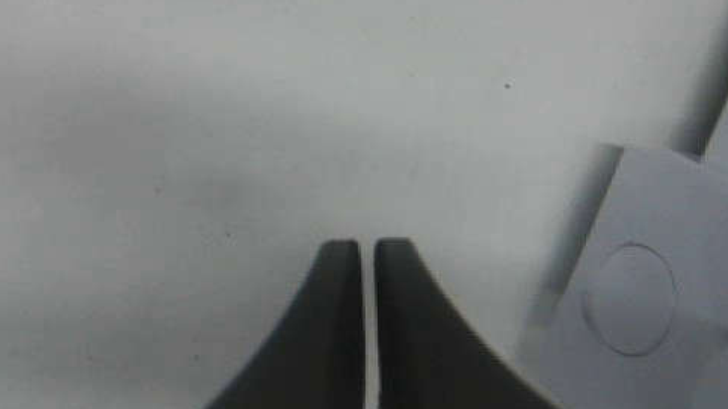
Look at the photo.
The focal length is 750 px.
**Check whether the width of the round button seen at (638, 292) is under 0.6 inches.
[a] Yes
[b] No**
b

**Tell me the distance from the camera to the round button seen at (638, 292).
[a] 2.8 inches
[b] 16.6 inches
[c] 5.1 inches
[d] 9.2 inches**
d

